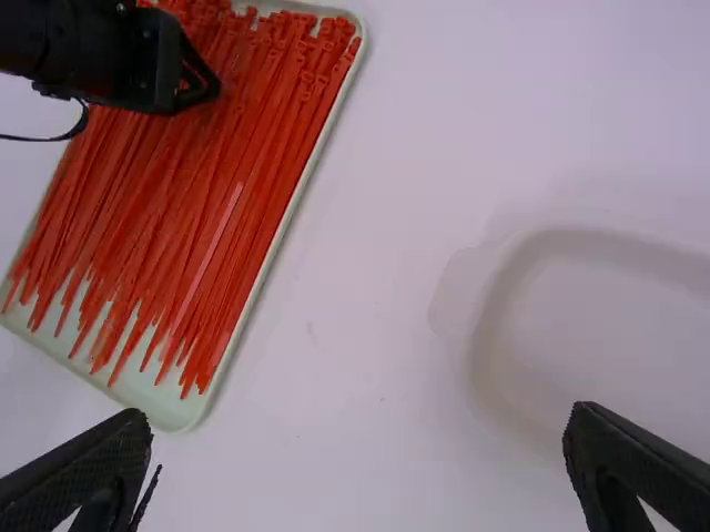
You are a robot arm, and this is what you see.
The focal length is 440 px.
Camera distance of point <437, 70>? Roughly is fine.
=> Estimated at 340 millimeters.
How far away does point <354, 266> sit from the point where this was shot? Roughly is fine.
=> Depth: 329 millimeters.
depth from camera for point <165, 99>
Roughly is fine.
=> Maybe 296 millimeters.
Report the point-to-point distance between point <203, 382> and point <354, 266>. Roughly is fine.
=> Roughly 150 millimeters in a straight line.
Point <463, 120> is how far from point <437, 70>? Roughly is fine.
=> 49 millimeters or so.
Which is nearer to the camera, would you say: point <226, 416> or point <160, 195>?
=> Point <226, 416>, it seems.
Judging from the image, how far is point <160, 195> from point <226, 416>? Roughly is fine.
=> Around 203 millimeters.
